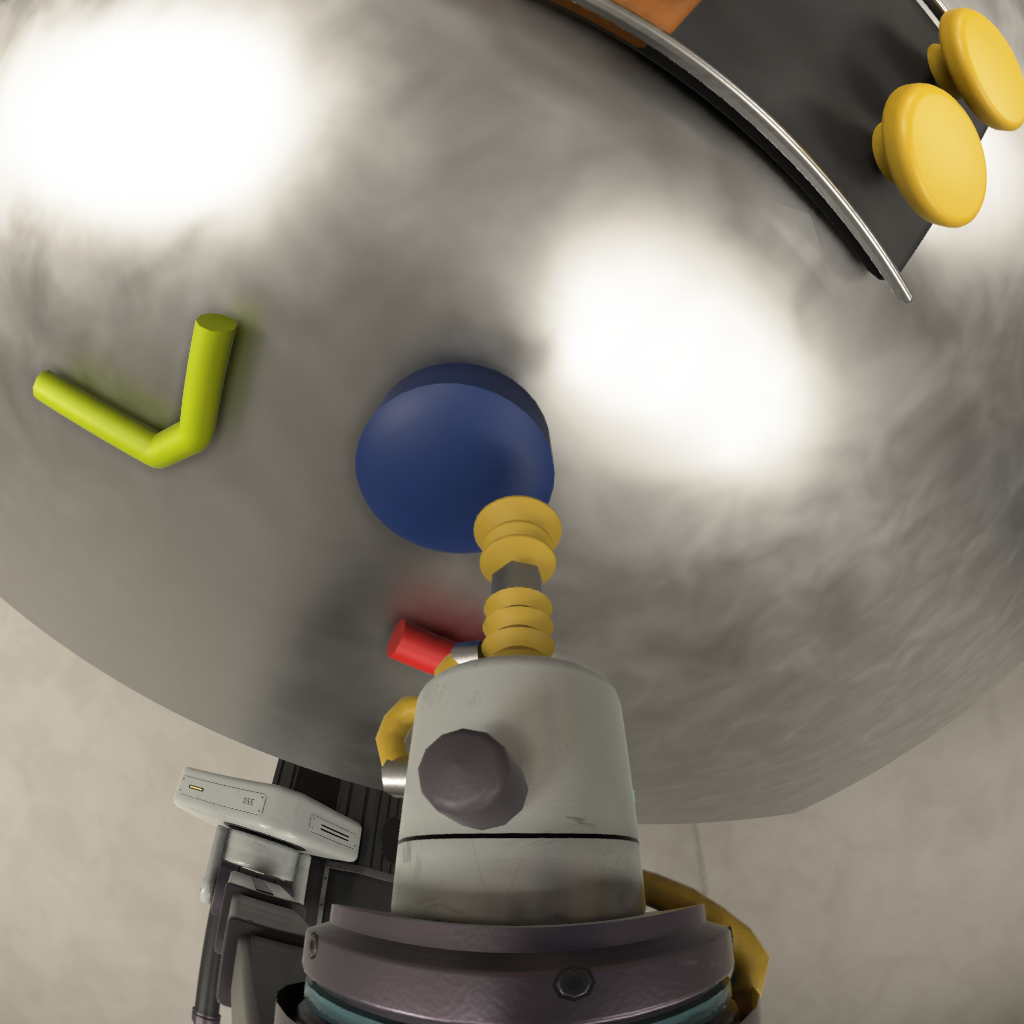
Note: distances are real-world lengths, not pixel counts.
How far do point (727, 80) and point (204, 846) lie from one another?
118.23 inches

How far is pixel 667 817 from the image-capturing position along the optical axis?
54.1 centimetres

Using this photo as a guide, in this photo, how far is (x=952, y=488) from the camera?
16.8 cm

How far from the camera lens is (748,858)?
261.3cm

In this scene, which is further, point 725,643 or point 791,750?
point 791,750

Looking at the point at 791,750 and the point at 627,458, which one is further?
the point at 791,750

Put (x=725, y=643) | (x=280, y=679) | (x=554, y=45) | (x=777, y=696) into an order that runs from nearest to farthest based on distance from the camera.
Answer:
(x=554, y=45) < (x=725, y=643) < (x=280, y=679) < (x=777, y=696)

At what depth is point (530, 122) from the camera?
0.306 feet

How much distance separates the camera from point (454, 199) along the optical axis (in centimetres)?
10.8

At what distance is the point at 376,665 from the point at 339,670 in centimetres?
3.0

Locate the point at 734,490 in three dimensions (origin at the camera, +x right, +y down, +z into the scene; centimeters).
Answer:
(9.5, -0.9, 17.2)

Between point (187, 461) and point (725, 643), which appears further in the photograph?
point (725, 643)

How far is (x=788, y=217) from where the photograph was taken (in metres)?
0.104

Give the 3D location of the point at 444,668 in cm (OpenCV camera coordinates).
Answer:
(-1.4, 3.4, 9.0)

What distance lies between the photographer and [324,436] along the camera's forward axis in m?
0.158

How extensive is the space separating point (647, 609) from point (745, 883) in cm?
434.9

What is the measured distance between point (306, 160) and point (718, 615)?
27.7cm

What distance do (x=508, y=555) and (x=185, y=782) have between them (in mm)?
926

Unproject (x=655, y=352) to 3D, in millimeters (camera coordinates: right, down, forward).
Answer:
(49, -54, 138)

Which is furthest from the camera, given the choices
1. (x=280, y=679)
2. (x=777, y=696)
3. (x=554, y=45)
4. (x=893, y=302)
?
(x=777, y=696)

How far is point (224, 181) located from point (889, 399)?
0.275m

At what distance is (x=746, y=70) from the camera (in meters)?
0.065

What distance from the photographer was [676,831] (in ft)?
10.430
